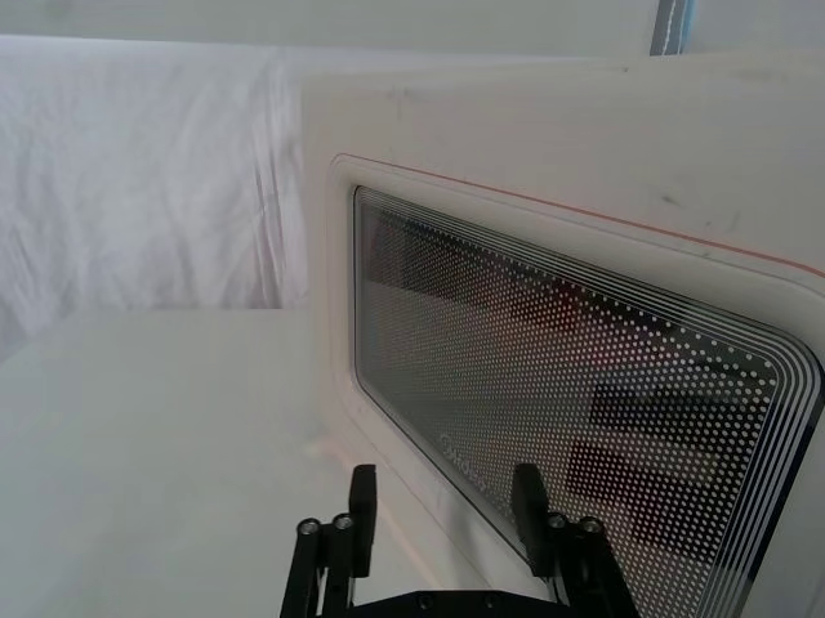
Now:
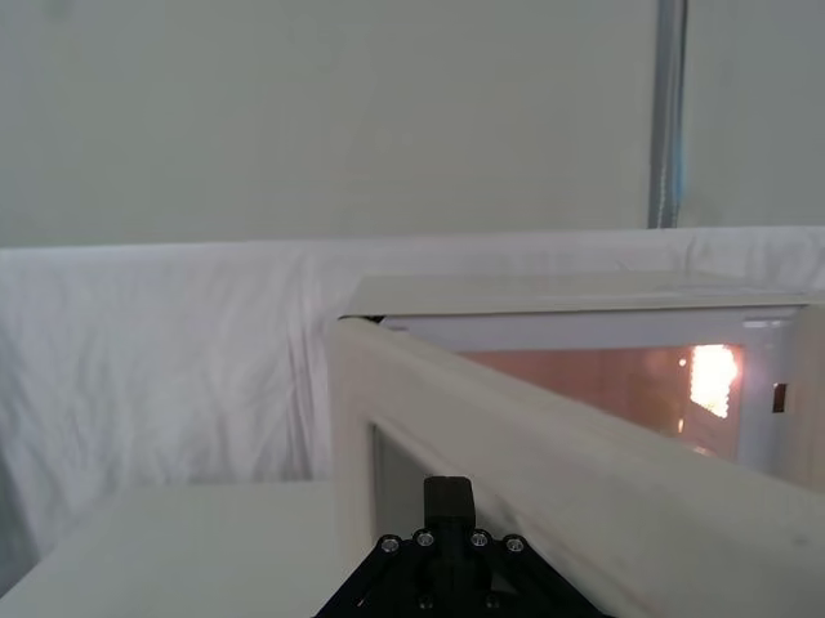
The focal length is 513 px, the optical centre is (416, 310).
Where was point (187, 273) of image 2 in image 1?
[136, 75]
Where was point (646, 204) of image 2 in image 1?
[648, 45]
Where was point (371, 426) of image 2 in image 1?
[353, 191]
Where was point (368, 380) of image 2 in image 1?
[351, 130]
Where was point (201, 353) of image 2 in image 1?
[158, 172]
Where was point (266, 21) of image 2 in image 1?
out of view
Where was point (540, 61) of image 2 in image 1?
out of view
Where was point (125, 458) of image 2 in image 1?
[81, 285]
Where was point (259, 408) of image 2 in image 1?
[225, 236]
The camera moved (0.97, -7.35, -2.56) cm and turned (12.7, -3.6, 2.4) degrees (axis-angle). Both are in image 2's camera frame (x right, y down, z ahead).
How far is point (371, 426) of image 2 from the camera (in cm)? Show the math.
Same point in image 1: (353, 191)
Lens distortion: small
With the camera's turn undone = (353, 191) rotated by (-12.7, 3.6, -2.4) degrees = (384, 309)
Shift in y = 309 - 426 = -117 px
Pixels from centre = 309 - 310 = -1 px
Depth = (focal length * move down - pixels from centre * move ahead) / shift = (513 * (-7.35) - (-1) * (-2.56)) / (-117) = (-3770.55 - 2.56) / (-117) = -3773.11 / (-117) = 32.2 cm
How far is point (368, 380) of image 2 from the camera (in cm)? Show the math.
Same point in image 1: (351, 130)
Lens distortion: small
With the camera's turn undone = (351, 130) rotated by (-12.7, 3.6, -2.4) degrees = (381, 253)
Shift in y = 253 - 380 = -127 px
Pixels from centre = 253 - 310 = -57 px
Depth = (focal length * move down - pixels from centre * move ahead) / shift = (513 * (-7.35) - (-57) * (-2.56)) / (-127) = (-3770.55 - 145.92) / (-127) = -3916.47 / (-127) = 30.8 cm
